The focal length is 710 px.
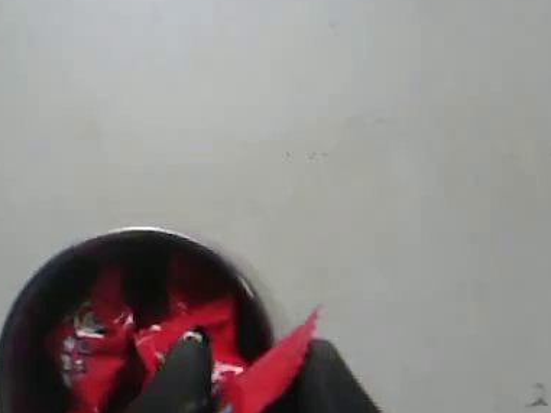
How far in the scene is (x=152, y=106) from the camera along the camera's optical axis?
0.258 metres

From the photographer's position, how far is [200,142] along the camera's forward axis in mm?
256

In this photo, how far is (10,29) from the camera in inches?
10.37

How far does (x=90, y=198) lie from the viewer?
0.831ft

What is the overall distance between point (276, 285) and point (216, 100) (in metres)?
0.071

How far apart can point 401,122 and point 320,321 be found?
77 mm

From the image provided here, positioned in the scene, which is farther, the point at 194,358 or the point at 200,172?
the point at 200,172

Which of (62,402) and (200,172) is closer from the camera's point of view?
(62,402)

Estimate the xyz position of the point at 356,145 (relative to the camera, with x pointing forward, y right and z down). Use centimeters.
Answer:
(25.6, 2.9, -2.2)

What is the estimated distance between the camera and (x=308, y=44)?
26.2 cm

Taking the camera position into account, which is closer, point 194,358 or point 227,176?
point 194,358

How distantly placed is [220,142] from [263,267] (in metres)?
0.048

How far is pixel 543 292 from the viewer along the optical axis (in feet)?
0.811

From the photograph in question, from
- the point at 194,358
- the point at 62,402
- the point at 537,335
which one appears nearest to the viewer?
the point at 194,358

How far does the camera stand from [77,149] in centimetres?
25.6

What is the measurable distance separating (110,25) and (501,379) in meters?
0.187

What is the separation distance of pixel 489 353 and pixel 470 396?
16 millimetres

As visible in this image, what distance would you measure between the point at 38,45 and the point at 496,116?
0.554ft

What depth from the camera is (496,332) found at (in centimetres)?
24.5

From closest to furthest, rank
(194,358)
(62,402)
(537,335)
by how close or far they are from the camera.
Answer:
(194,358) → (62,402) → (537,335)

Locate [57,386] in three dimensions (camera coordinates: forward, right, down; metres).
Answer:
(0.181, -0.056, 0.046)

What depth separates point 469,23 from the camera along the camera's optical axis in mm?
263

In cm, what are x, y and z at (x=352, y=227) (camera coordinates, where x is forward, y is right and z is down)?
(25.1, 2.7, 0.7)
